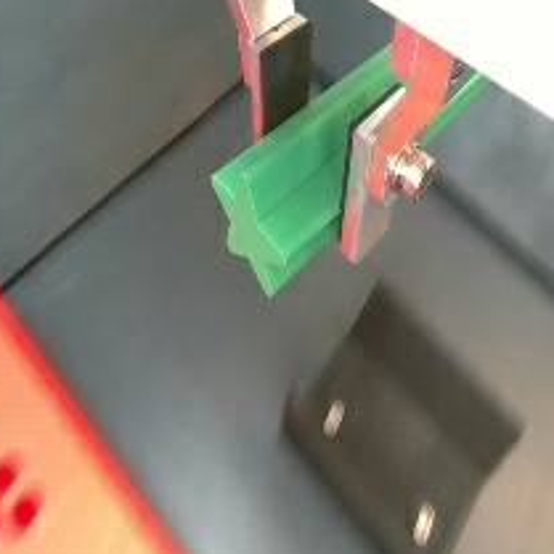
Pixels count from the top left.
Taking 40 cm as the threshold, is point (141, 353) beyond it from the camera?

no

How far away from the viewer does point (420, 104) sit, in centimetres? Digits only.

10.4

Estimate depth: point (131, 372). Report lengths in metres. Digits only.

0.302

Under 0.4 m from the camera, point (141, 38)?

yes

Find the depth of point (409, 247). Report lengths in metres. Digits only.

0.350

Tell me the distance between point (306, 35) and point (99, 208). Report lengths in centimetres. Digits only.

26.8

